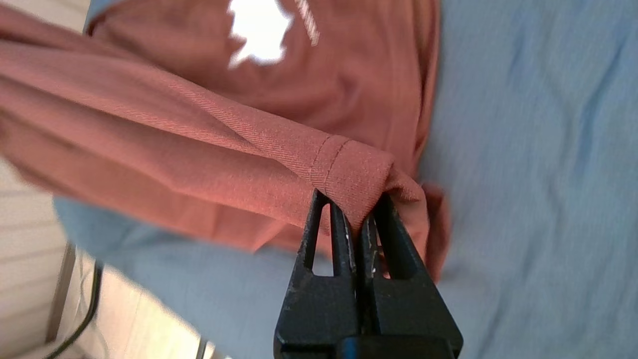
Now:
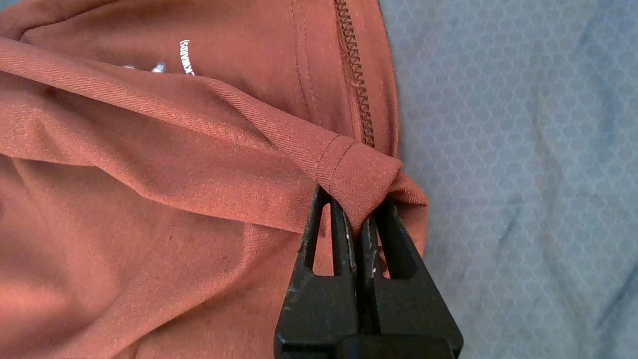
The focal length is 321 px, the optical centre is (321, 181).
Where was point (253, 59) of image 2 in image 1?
out of view
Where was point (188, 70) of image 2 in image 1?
out of view
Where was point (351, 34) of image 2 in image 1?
out of view
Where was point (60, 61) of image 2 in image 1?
out of view
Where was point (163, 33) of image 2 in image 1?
out of view
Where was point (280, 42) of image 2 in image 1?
out of view
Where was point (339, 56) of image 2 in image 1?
out of view
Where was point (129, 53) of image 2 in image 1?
out of view
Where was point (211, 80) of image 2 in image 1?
out of view
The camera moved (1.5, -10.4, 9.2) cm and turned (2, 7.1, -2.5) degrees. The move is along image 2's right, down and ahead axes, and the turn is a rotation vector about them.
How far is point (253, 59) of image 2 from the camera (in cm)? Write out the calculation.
In image 1: out of view, so can't triangulate
Depth ≈ 16.2 cm
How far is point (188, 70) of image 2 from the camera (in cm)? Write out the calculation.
In image 1: out of view, so can't triangulate
Depth ≈ 16.8 cm
